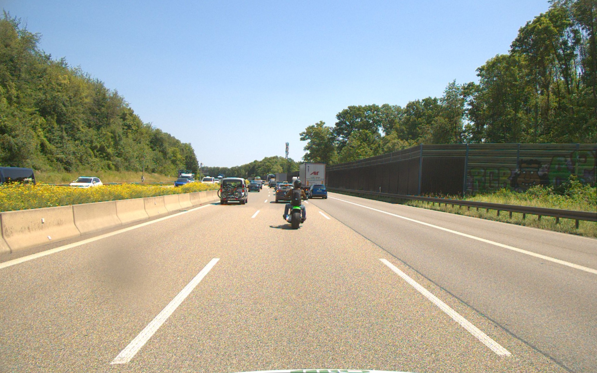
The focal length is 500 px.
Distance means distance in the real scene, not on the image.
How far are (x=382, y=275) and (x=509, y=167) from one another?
1298 inches

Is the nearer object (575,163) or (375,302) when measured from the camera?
(375,302)

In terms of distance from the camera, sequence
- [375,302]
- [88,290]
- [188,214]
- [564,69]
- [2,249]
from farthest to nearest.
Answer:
[564,69] > [188,214] > [2,249] > [88,290] > [375,302]

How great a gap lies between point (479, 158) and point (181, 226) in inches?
1135

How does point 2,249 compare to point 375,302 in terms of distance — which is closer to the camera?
point 375,302

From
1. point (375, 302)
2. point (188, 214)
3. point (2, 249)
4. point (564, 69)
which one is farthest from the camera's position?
point (564, 69)

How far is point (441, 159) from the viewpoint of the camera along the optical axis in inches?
1639

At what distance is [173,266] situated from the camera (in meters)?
9.16

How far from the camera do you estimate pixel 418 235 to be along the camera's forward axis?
50.9 feet

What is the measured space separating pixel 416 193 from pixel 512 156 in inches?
342

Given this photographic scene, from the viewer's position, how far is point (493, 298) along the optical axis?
22.6ft

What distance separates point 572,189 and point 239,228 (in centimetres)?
2653

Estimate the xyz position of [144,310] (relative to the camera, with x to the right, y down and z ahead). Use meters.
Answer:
(-1.89, 1.44, 5.96)

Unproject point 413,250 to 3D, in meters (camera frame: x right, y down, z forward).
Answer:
(2.55, 1.49, 11.61)

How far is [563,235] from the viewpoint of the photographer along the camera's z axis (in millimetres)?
16062

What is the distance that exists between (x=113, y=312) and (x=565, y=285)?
21.6 ft

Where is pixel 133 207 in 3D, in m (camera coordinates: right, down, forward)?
(-6.52, 0.87, 19.26)

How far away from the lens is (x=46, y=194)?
13.2m

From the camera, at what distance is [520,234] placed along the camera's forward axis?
16.3 m

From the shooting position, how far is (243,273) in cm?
844

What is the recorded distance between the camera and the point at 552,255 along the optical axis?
1132 cm

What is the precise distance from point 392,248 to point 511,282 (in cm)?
435

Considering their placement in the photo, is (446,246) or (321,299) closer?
(321,299)
